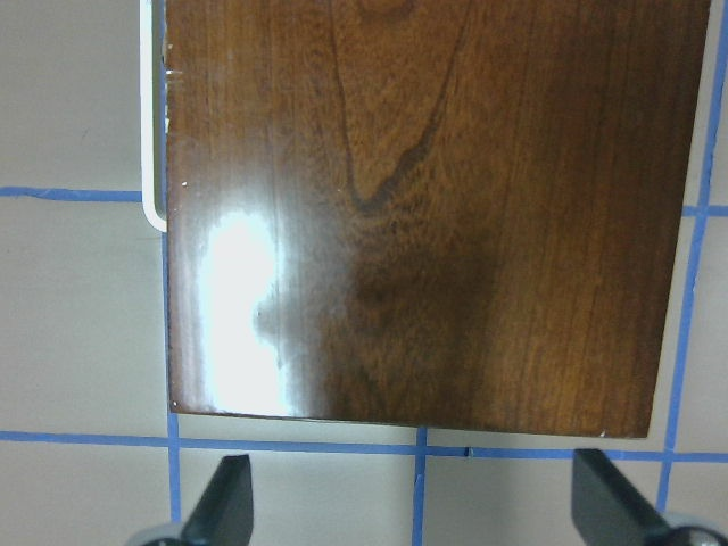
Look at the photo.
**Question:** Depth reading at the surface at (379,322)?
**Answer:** 27.5 centimetres

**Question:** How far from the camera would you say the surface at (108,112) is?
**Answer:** 46.1 centimetres

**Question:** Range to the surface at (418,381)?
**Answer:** 28.0 centimetres

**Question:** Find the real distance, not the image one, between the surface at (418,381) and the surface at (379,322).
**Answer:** 3.8 centimetres

